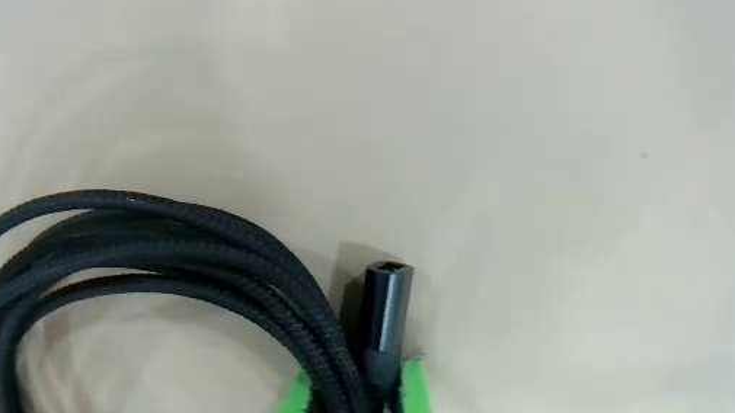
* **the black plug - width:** 0.012 meters
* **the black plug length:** 0.034 meters
